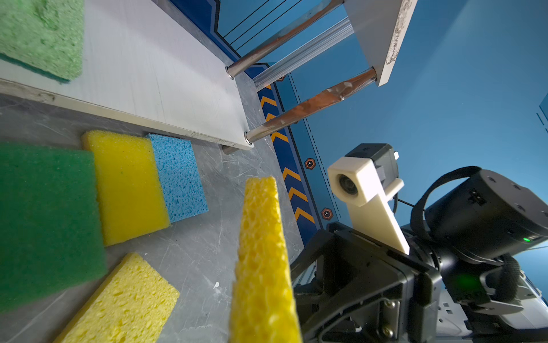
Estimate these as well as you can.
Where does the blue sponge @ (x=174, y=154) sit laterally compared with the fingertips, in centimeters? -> Something like 13.9 centimeters to the left.
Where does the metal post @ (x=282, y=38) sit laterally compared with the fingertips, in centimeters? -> Something like 3.8 centimeters to the right.
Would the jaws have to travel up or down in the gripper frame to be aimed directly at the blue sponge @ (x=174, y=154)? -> You'd move down.
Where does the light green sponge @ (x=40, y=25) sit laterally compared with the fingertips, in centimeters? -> Something like 16.2 centimeters to the left.
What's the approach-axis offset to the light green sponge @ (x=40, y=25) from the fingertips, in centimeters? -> 10.8 centimeters from the fingertips.
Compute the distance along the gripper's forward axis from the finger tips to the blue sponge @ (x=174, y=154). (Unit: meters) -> It's 0.214 meters.
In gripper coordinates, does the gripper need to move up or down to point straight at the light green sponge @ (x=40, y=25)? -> You'd move up.
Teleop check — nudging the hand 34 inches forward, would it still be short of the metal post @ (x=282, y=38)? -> nope
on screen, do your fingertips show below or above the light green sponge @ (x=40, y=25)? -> The fingertips appear below the light green sponge @ (x=40, y=25) in the image.
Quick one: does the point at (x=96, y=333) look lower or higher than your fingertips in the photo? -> The point at (x=96, y=333) is lower in the photo.
